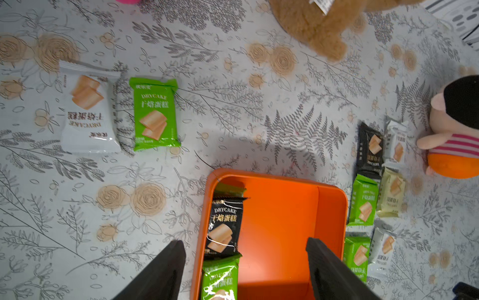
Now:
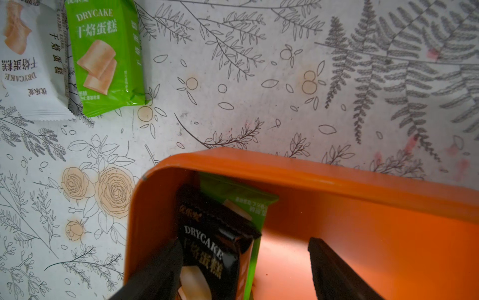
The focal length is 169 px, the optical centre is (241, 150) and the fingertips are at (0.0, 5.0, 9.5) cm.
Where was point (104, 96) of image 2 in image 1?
[156, 141]
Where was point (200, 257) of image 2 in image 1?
[224, 219]
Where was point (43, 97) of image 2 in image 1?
[103, 138]
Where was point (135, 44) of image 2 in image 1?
[175, 113]
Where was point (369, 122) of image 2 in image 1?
[279, 156]
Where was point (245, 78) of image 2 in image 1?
[232, 135]
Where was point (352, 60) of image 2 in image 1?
[273, 132]
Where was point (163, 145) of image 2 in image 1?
[186, 167]
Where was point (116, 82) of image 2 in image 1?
[165, 134]
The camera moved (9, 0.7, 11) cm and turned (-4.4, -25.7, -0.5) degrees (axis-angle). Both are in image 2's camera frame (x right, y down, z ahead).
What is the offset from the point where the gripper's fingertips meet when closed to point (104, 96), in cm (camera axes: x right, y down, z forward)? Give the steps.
Match in image 1: (156, 141)
Lens distortion: small
Without the rotation = (156, 141) rotated by (4.4, 25.7, 0.5) degrees = (238, 129)
Parallax in x = 238 - 104 = 134 px
Pixels from centre = 238 - 241 = -3 px
Depth = (focal length · move right - pixels from centre · move ahead) / parallax = (169 · 9 - (-3) · 11) / 134 = (1521 - (-33)) / 134 = 1554 / 134 = 11.6 cm
Right of the camera ≈ -9.5 cm
Down from the camera ≈ -3.5 cm
Offset = (right, down, depth) - fingertips = (-9.5, -3.5, 11.6) - (0.0, 5.0, 9.5) = (-9.5, -8.5, 2.1) cm
Would the fingertips close on that exact spot? no
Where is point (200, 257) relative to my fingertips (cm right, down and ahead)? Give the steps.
Match in image 1: (224, 219)
Lens distortion: small
Without the rotation = (224, 219) rotated by (4.4, 25.7, 0.5) degrees = (301, 208)
Parallax in x = 301 - 200 = 101 px
Pixels from centre = 301 - 241 = 60 px
Depth = (focal length · move right - pixels from centre · move ahead) / parallax = (169 · 9 - 60 · 11) / 101 = (1521 - 660) / 101 = 861 / 101 = 8.5 cm
Right of the camera ≈ -2.1 cm
Down from the camera ≈ 5.0 cm
Offset = (right, down, depth) - fingertips = (-2.1, 5.0, 8.5) - (0.0, 5.0, 9.5) = (-2.1, 0.0, -1.0) cm
Would the fingertips close on that exact spot? maybe
